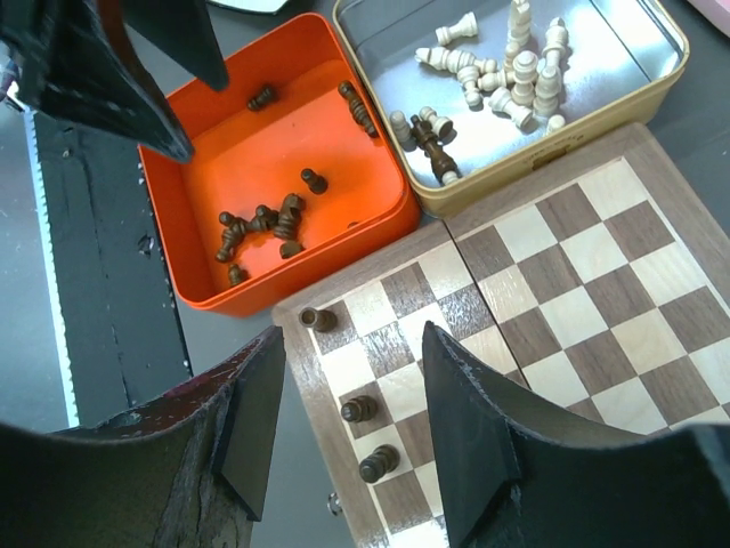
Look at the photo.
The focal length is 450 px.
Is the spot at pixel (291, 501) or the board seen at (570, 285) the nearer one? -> The board seen at (570, 285)
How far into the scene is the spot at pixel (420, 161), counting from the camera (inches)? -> ~13.7 in
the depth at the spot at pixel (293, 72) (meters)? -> ~0.393 m
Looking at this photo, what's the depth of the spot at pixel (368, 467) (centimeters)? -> ~24.7 cm
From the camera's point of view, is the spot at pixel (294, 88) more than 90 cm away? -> No
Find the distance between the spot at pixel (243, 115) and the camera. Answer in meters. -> ~0.409 m
